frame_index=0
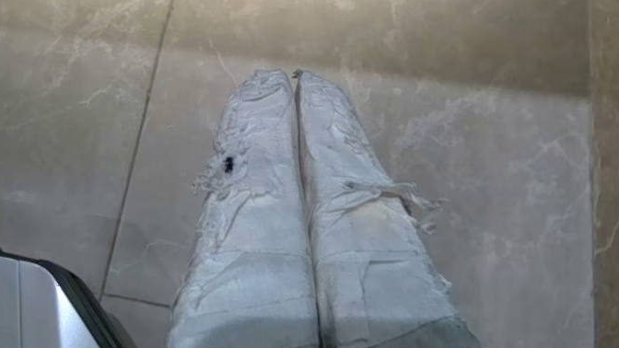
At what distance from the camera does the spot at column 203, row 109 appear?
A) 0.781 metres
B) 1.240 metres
A
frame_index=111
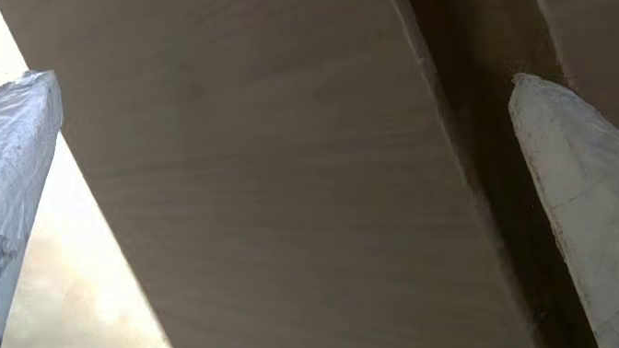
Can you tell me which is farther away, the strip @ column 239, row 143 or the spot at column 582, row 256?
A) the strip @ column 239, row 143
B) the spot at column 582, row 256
A
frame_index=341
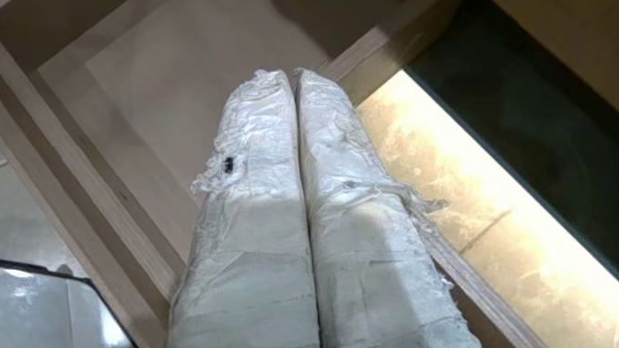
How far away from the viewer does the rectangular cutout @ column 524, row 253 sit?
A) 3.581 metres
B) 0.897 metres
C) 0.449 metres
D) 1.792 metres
B
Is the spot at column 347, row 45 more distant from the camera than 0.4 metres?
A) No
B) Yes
B
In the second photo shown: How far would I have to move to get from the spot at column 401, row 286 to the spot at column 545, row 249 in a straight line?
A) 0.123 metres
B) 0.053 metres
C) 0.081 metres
B
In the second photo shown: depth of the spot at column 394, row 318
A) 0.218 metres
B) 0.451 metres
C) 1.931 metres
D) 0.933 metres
A
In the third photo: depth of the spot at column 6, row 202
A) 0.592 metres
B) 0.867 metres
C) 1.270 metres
B
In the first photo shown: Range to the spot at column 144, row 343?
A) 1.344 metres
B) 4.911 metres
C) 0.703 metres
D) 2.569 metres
C
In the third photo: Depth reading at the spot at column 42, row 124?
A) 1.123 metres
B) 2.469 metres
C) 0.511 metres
C
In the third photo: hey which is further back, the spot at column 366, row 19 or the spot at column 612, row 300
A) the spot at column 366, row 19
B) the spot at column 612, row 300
B
